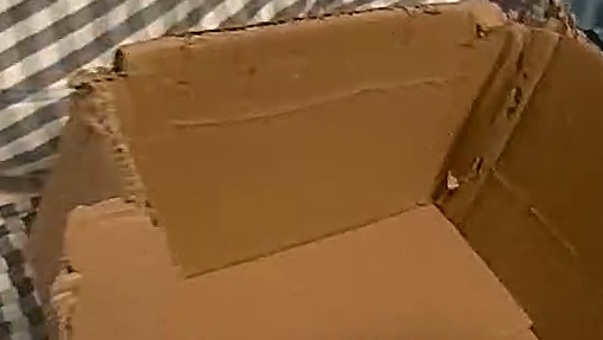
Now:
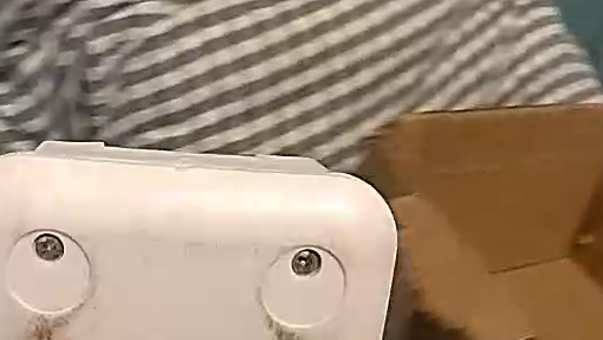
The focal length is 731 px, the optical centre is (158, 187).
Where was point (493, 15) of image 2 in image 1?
out of view
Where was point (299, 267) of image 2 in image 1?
out of view
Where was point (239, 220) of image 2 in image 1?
out of view
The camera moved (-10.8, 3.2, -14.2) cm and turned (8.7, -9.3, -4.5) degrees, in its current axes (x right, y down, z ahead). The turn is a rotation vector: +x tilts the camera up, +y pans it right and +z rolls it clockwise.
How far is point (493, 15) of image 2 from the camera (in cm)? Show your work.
Same point in image 1: out of view, so can't triangulate
Estimated depth ≈ 57.1 cm
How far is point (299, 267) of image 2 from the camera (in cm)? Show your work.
Same point in image 1: out of view, so can't triangulate
Estimated depth ≈ 9.9 cm
